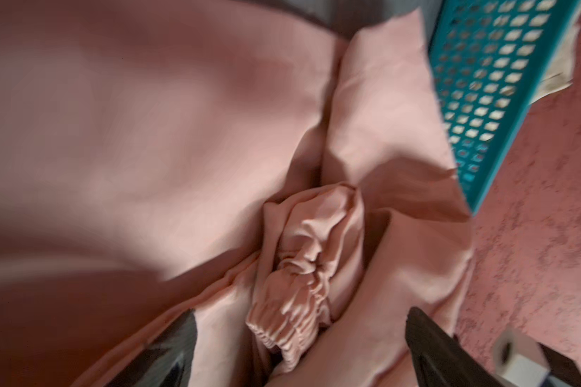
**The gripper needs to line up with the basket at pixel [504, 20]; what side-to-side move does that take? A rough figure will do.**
right 7 inches

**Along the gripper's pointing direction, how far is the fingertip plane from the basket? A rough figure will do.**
approximately 8 inches

